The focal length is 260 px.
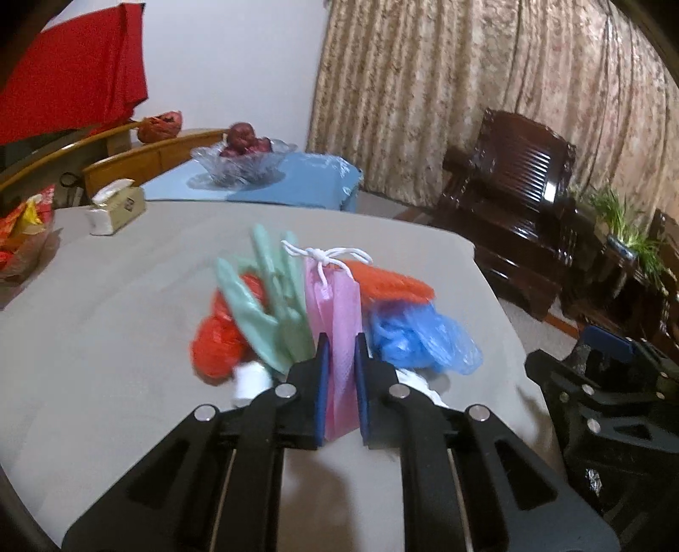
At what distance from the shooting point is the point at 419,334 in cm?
19.1

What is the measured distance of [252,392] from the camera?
0.543 feet

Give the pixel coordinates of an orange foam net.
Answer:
(391,280)

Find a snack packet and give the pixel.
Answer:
(26,237)

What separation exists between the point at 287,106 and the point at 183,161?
50.54 inches

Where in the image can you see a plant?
(623, 220)

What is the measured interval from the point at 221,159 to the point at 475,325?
563 mm

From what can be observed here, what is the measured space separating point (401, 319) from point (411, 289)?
2.5 cm

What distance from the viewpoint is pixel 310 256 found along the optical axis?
14.9 centimetres

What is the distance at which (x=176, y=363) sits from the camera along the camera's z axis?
19.1 centimetres

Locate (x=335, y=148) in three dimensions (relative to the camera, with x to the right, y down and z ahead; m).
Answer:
(-0.060, -1.212, 2.219)

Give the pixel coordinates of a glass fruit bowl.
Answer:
(241, 165)

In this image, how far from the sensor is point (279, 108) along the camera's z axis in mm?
1835

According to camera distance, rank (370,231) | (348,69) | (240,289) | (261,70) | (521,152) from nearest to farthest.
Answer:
1. (240,289)
2. (370,231)
3. (521,152)
4. (261,70)
5. (348,69)

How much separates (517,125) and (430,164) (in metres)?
0.81

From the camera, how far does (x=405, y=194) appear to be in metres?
2.11

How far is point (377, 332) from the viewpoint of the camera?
195 millimetres

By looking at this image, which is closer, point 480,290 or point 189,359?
point 189,359

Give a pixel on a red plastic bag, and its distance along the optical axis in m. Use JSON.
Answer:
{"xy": [215, 344], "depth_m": 0.170}

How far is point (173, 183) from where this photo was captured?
1.885 ft

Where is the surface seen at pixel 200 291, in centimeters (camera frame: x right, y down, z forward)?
(-16.2, 1.4, 27.0)

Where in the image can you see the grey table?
(105, 339)

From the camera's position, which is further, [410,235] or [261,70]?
[261,70]
